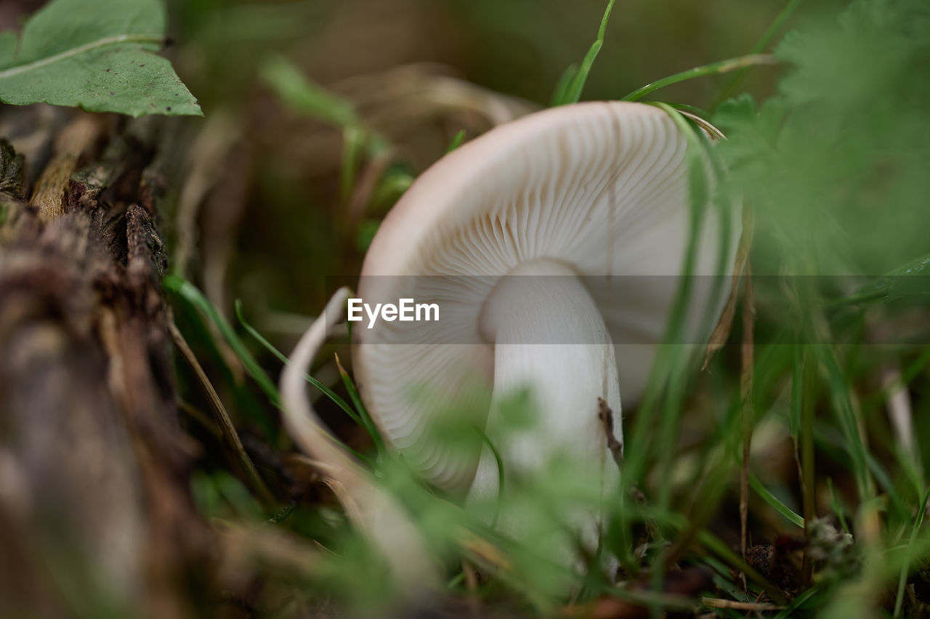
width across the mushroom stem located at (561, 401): 1.9 cm
